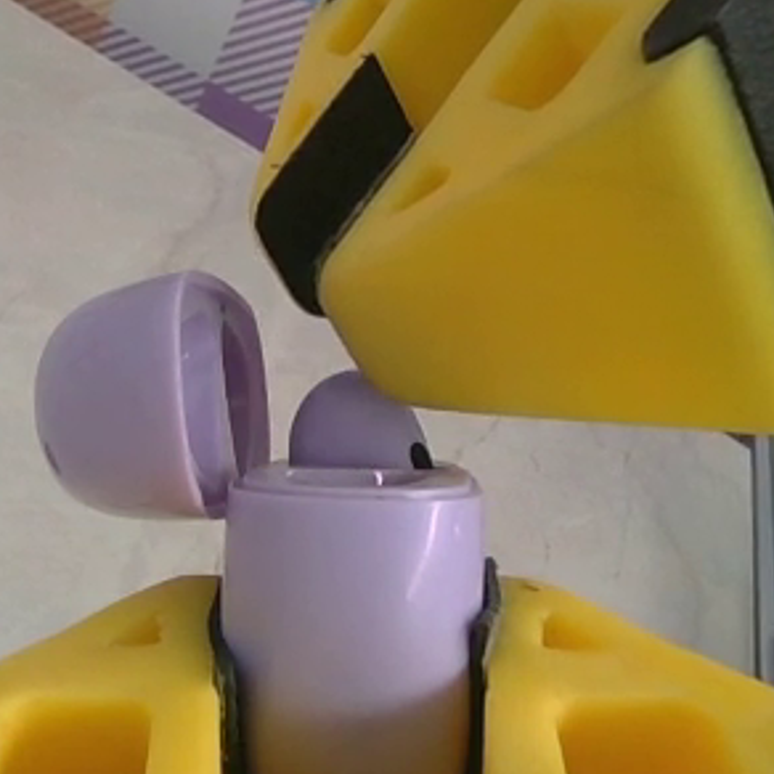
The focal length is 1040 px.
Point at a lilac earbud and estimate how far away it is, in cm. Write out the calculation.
Position in the image: (351, 420)
Edge pixels: (295, 420), (417, 420)
Apparent size = 417 - 295 = 122 px
Real size ~ 1.1 cm
Distance from the camera = focal length * real size / apparent size = 1040 * 1.1 / 122 = 9.4 cm
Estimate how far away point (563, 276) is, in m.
0.078
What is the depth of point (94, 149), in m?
0.596
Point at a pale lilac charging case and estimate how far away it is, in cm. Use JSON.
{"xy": [351, 610], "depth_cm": 7.1}
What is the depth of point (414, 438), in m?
0.092
